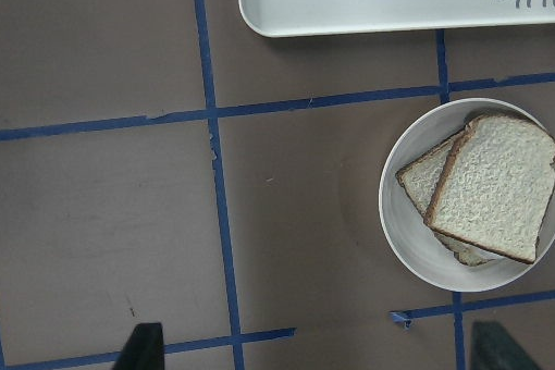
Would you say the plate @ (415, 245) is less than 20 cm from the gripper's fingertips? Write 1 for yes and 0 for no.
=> 0
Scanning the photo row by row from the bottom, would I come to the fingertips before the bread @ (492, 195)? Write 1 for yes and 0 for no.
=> 1
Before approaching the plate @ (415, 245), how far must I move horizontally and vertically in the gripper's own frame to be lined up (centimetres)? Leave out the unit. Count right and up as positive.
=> (13.3, -8.0)
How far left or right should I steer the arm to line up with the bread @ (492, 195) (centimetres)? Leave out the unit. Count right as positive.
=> 20.3
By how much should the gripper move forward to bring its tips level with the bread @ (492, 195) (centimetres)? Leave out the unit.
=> 34.6
